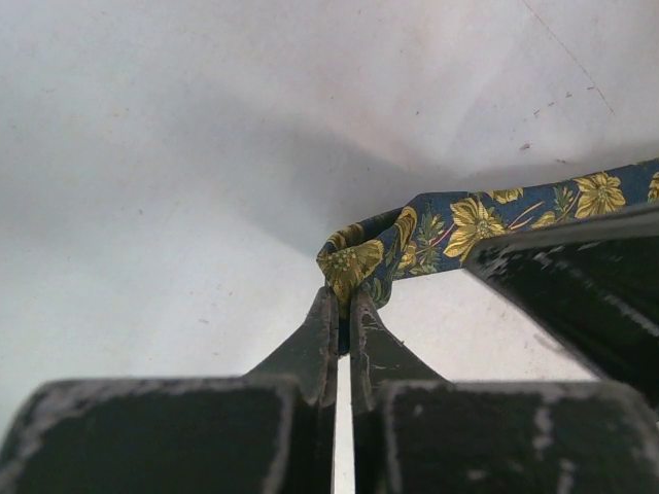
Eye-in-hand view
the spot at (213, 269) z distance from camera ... 0.184 m.
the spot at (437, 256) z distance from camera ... 0.212 m.
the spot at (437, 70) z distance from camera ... 0.211 m.
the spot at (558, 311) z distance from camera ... 0.149 m.
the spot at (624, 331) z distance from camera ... 0.135 m.
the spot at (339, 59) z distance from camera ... 0.191 m.
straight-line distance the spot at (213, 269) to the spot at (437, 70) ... 0.139 m.
